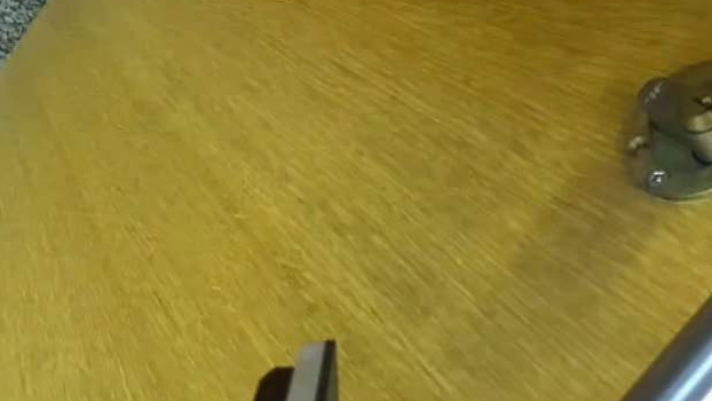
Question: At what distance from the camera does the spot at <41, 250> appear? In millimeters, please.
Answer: ~631 mm

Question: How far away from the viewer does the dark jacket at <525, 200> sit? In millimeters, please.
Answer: I can't answer that: there isn't a dark jacket in the photo.

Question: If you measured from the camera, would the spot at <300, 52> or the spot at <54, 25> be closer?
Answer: the spot at <300, 52>

